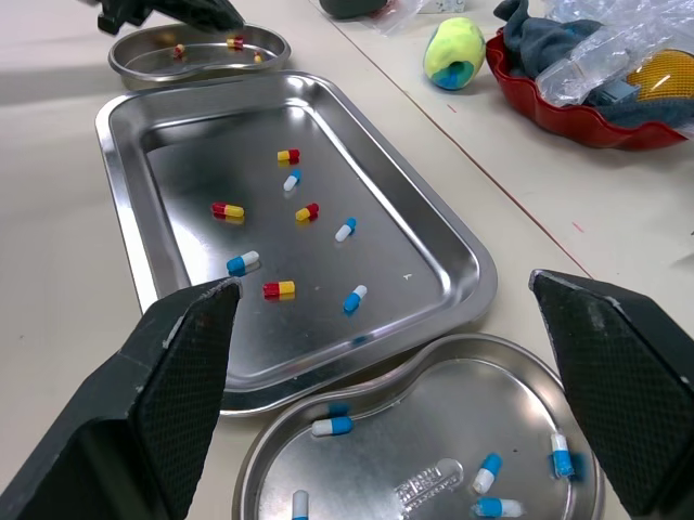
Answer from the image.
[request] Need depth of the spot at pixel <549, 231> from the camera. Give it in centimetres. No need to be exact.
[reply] 33 centimetres
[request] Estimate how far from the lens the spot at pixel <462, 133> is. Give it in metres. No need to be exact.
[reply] 0.41 metres
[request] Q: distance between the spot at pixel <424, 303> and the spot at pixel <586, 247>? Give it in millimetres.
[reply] 146 millimetres
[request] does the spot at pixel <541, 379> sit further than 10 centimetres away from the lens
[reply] Yes
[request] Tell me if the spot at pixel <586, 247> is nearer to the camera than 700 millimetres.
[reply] Yes
